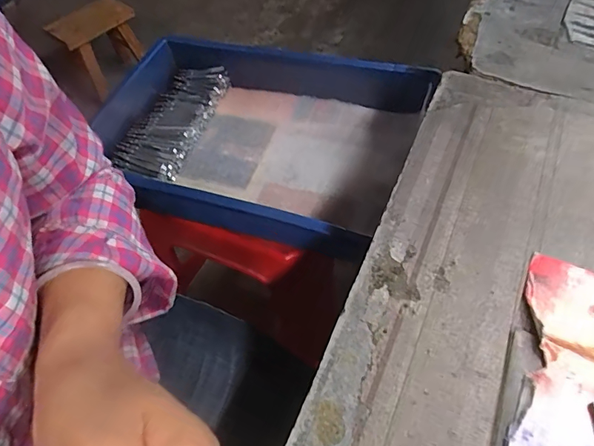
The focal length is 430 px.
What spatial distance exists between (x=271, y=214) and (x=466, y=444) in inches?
11.19

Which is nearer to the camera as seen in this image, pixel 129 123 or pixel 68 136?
pixel 68 136

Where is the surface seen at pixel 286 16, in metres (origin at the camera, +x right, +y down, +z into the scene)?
(-0.038, -0.732, 1.539)

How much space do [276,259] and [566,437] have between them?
0.343m

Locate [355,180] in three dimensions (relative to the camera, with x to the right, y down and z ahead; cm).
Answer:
(7.5, -5.5, 55.7)

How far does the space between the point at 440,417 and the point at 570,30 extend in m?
0.437

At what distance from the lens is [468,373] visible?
0.264 metres

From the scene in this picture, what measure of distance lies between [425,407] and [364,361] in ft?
0.141

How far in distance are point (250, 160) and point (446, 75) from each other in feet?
0.898

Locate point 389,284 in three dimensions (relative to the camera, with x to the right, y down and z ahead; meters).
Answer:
(0.064, 0.042, 0.299)

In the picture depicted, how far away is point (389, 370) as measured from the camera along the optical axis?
268mm

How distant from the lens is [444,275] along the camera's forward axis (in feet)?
0.988

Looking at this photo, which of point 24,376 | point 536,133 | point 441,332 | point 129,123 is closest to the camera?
point 24,376

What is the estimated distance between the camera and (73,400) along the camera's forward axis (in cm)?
17.9

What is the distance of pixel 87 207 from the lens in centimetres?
30.5

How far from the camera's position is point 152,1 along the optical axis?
5.837 ft

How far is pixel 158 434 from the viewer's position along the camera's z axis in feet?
0.586

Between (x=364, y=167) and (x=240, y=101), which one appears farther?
(x=240, y=101)

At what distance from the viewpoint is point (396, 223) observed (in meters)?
0.328

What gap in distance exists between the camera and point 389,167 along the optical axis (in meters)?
0.558

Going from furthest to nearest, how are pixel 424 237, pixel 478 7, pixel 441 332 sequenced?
1. pixel 478 7
2. pixel 424 237
3. pixel 441 332

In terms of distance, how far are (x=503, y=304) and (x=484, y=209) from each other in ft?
0.261
